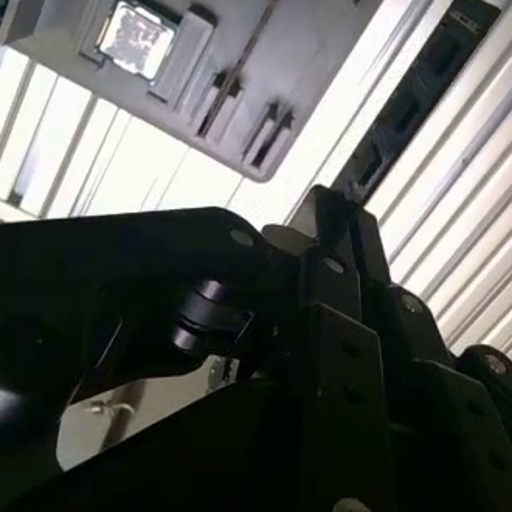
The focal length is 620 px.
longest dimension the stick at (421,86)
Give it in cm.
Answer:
It's 5.5 centimetres long.
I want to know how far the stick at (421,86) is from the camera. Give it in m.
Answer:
0.143 metres, roughly.
